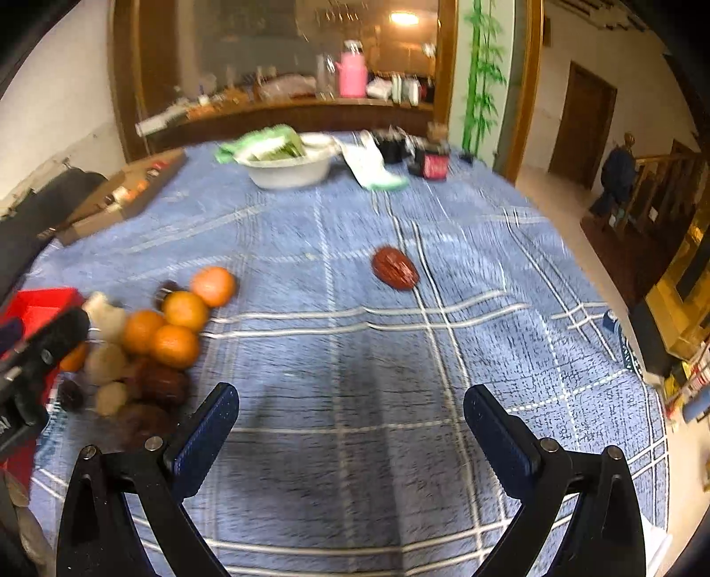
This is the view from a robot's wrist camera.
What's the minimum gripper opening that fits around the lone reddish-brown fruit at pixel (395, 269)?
28mm
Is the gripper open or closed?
It's open.
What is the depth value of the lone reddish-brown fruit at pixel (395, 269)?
206mm
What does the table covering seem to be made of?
It seems to be made of fabric.
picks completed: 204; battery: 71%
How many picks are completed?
204 picks
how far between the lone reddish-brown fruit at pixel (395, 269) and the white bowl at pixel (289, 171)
207mm
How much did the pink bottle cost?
Can't tell from a photo.
